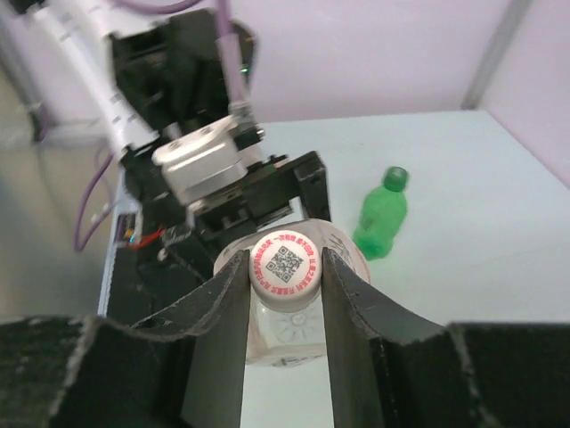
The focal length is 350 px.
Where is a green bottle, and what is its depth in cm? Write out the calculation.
Location: (385, 207)
Edge pixels: (362, 204), (402, 221)
Size in the image = sqrt((402 - 362)^2 + (221 - 204)^2) = 43 px
True size: about 5.9 cm
Distance = focal length * true size / size in the image = 350 * 5.9 / 43 = 48.0 cm
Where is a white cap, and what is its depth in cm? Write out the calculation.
Location: (286, 263)
Edge pixels: (285, 230), (285, 311)
Size in the image = 311 - 230 = 81 px
True size: about 3.1 cm
Distance = focal length * true size / size in the image = 350 * 3.1 / 81 = 13.4 cm
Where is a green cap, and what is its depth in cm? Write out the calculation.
Location: (396, 176)
Edge pixels: (392, 190), (399, 167)
Size in the image = sqrt((399 - 392)^2 + (190 - 167)^2) = 24 px
True size: about 3.0 cm
Distance = focal length * true size / size in the image = 350 * 3.0 / 24 = 43.8 cm
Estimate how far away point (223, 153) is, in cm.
19.2
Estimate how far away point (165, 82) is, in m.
0.295
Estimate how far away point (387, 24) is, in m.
0.731
